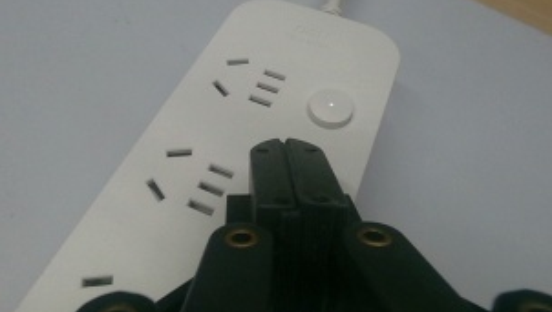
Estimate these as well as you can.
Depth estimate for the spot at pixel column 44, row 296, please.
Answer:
93 millimeters
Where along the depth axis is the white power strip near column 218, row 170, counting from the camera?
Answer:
116 millimeters
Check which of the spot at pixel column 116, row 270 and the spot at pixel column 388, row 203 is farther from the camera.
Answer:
The spot at pixel column 388, row 203
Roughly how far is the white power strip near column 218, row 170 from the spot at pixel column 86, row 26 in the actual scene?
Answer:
127 millimeters
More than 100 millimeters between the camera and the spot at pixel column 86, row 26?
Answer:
Yes
